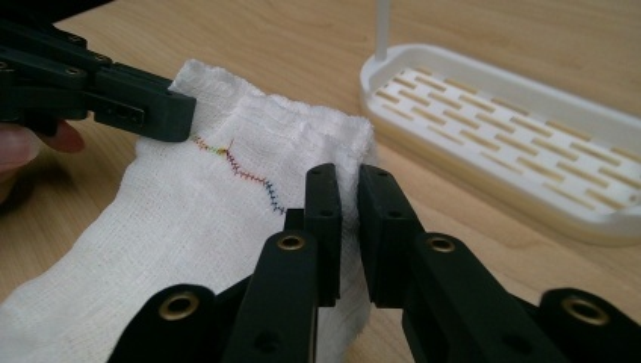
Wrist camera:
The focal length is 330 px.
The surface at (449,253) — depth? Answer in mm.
68 millimetres
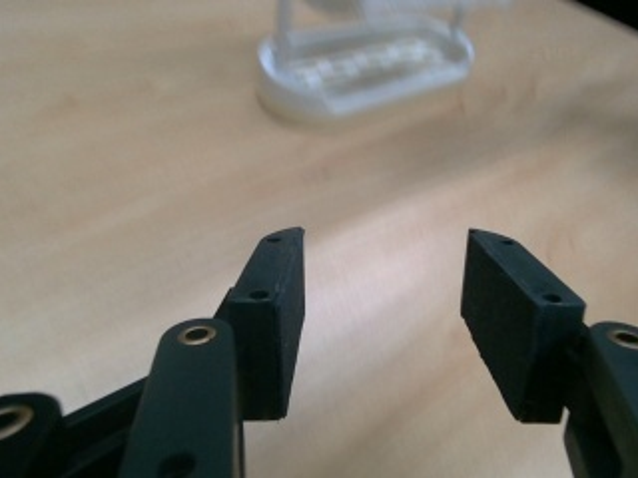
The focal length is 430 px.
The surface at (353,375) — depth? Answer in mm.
159 millimetres
